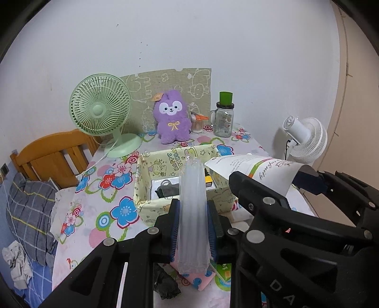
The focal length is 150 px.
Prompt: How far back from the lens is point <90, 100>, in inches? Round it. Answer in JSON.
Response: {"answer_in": 13}

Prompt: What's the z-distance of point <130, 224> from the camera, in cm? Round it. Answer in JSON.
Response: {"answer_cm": 30}

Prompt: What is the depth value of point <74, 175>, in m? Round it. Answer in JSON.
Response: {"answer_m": 0.71}

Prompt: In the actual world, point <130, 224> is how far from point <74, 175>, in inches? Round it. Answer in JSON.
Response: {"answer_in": 29}

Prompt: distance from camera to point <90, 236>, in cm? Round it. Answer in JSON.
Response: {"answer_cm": 26}

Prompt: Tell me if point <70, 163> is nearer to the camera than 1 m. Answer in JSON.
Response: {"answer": true}

